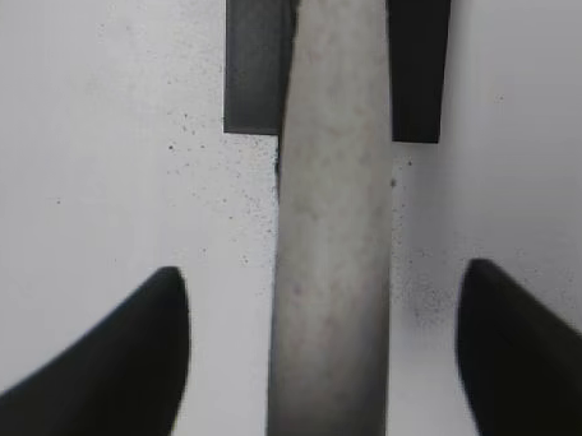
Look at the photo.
Of the point at 151,194 and the knife at 331,221, the shallower in depth is the knife at 331,221.
The knife at 331,221 and the point at 416,357 are 17.4 centimetres apart.
The distance between the lens and the point at 21,190 is 24.2 centimetres.
Of the point at 572,244 and the point at 296,259, the lower depth value goes to the point at 296,259.
Judging by eye, the point at 416,357 is 24.8 centimetres from the camera.
